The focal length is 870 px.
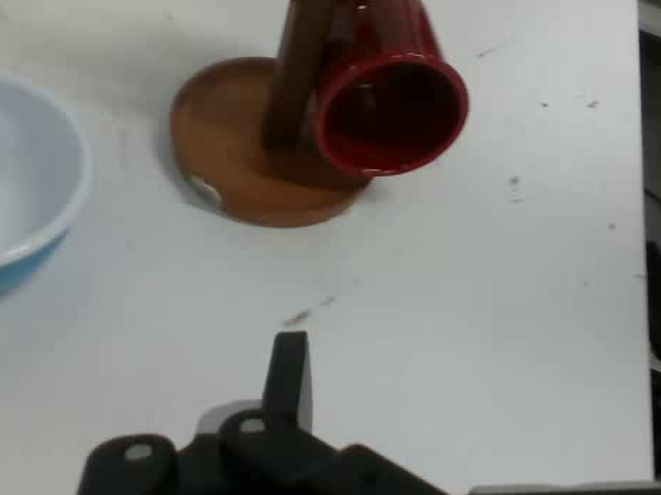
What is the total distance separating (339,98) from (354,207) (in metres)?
0.077

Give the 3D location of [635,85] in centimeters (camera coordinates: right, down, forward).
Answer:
(27.0, -14.4, 76.6)

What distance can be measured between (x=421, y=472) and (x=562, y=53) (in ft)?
1.401

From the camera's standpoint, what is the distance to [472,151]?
673mm

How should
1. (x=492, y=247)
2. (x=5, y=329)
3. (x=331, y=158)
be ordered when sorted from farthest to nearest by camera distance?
(x=492, y=247), (x=331, y=158), (x=5, y=329)

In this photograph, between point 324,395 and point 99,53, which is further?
point 99,53

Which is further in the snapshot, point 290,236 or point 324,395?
point 290,236

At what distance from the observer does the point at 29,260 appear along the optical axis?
476 mm

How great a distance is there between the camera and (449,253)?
2.003 feet

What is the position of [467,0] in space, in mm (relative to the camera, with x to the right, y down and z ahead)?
(123, -222, 781)

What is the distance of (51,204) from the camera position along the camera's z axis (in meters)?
0.507

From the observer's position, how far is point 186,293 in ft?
1.772

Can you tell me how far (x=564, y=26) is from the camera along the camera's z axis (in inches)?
31.22

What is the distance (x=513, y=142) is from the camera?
27.15 inches

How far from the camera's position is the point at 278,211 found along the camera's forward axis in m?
0.571

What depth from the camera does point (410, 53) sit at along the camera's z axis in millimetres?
504

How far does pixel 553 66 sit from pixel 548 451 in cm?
36.2

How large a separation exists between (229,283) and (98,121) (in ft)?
0.495

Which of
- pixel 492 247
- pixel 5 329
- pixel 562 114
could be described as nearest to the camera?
pixel 5 329

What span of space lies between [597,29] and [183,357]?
1.686 ft

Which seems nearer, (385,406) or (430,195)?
(385,406)

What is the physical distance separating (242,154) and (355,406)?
18.8cm

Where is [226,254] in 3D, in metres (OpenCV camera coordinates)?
(-0.067, 0.005, 0.563)
